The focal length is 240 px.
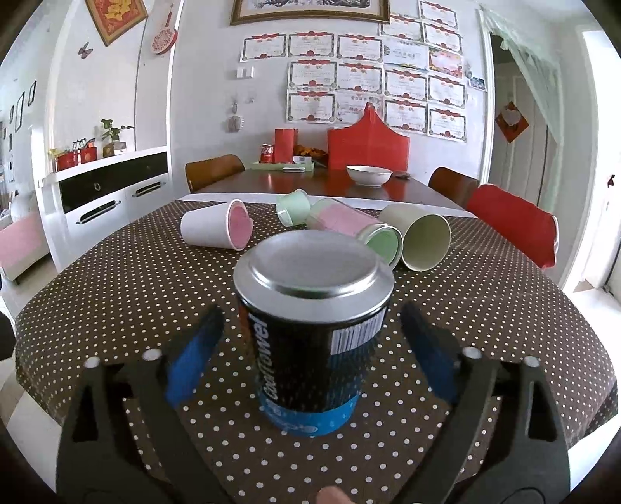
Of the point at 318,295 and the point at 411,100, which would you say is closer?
the point at 318,295

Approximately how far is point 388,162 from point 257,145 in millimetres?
766

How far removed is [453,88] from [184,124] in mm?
1740

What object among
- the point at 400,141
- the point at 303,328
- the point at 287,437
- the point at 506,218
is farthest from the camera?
the point at 400,141

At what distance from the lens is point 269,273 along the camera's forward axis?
0.269ft

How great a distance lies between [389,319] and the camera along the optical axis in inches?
8.47

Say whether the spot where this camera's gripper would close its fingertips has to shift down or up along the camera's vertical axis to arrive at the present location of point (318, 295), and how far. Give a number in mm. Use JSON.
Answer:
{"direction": "up", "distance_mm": 19}

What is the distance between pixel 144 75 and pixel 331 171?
1.587m

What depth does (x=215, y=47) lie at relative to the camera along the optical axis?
106.7 cm

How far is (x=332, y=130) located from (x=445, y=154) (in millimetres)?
739

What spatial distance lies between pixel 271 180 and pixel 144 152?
969 millimetres

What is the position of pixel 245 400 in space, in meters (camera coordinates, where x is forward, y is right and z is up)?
(0.132, -0.046, -0.111)

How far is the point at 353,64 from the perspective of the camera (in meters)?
1.087

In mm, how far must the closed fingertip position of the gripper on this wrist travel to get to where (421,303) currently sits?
162

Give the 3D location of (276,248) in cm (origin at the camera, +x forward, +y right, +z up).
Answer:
(9.7, -1.4, -0.4)

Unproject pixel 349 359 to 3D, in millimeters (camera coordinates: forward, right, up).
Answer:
(80, 14, -44)

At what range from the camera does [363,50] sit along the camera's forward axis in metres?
1.041

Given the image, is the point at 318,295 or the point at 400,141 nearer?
the point at 318,295

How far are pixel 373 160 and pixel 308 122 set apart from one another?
453mm

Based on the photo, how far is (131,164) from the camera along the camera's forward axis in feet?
3.371

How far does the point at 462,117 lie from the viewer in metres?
1.129

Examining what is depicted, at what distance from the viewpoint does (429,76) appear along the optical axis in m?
1.055

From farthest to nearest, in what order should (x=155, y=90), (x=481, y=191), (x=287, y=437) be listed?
1. (x=155, y=90)
2. (x=481, y=191)
3. (x=287, y=437)

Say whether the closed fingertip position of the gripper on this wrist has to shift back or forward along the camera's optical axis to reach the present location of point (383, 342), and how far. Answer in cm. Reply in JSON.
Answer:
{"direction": "forward", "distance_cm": 5.9}

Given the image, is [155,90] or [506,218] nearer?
[506,218]

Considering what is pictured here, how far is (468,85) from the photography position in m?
1.028

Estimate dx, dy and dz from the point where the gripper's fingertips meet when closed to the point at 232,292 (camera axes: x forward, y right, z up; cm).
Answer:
(11.8, -8.8, -2.1)
